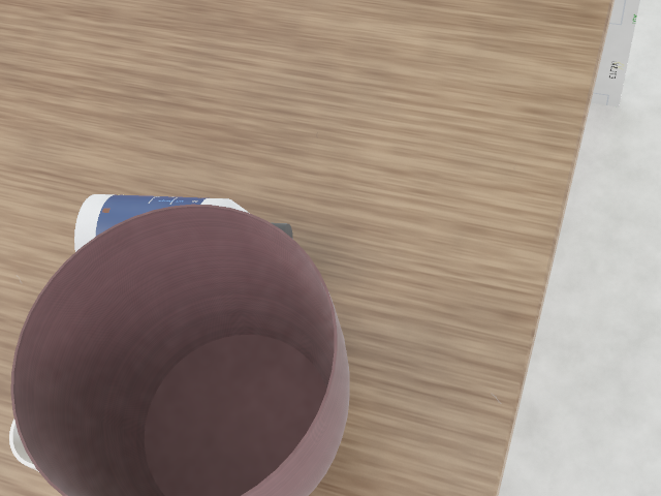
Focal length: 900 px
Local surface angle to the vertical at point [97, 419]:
13°
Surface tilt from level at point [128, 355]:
73°
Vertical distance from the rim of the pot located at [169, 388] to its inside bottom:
0.134 meters
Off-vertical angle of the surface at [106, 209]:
76°
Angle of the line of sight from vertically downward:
29°
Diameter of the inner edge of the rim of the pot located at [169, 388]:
0.170 meters
